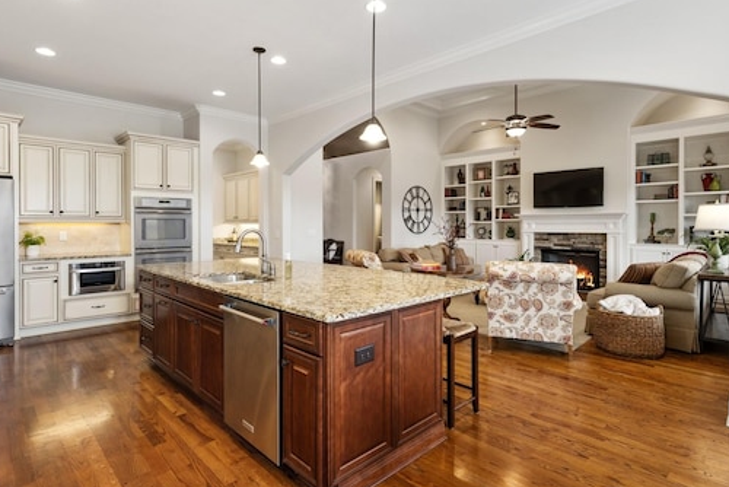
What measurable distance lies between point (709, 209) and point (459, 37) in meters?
3.37

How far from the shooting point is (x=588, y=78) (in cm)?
320

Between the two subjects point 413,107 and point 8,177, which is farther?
point 413,107

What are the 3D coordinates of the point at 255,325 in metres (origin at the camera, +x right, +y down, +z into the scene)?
(-0.58, 0.43, 2.26)

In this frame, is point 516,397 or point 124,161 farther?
point 124,161

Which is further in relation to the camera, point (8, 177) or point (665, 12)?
point (8, 177)

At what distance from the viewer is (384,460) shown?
2.23 meters

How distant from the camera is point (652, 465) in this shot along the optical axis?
2.34 metres

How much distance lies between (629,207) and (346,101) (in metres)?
5.00

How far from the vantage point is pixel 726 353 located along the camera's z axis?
13.8 ft

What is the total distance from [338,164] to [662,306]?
24.2 feet

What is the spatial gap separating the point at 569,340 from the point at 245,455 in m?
3.07

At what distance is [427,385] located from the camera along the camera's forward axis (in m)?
2.51

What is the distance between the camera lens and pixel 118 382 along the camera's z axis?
11.3 feet

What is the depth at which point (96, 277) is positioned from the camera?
5032mm

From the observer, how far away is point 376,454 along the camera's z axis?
2200 mm

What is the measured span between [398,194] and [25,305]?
631 centimetres

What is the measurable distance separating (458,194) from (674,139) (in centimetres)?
400

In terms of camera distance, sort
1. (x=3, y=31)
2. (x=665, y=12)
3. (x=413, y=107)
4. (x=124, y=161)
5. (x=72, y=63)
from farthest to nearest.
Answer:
1. (x=413, y=107)
2. (x=124, y=161)
3. (x=72, y=63)
4. (x=3, y=31)
5. (x=665, y=12)

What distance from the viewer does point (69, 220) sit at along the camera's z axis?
503 cm

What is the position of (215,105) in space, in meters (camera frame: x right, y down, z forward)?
(-2.04, -1.88, 5.74)

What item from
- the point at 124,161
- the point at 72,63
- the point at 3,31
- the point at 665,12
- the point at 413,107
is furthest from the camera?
the point at 413,107

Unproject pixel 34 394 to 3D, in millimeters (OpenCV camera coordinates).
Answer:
(-2493, 1136, 3185)
